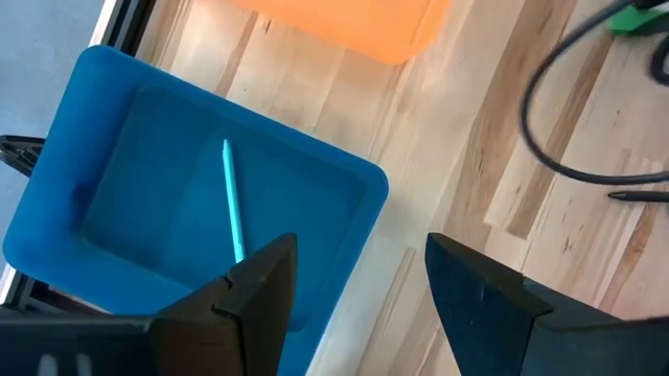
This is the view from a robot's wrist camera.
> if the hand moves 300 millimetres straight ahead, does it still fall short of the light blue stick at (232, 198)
no
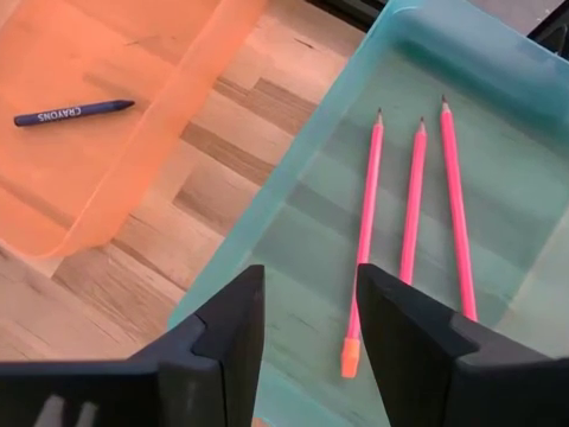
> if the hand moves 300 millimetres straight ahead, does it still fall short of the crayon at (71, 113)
no
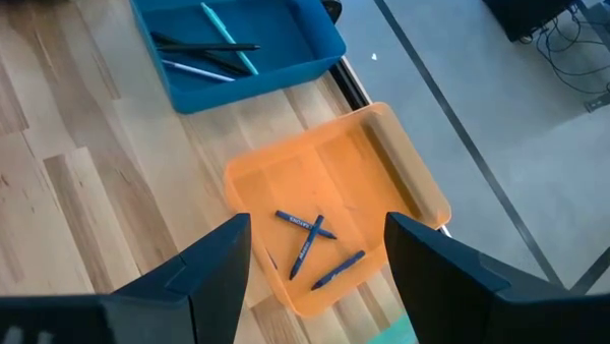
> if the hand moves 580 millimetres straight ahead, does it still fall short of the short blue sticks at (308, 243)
no
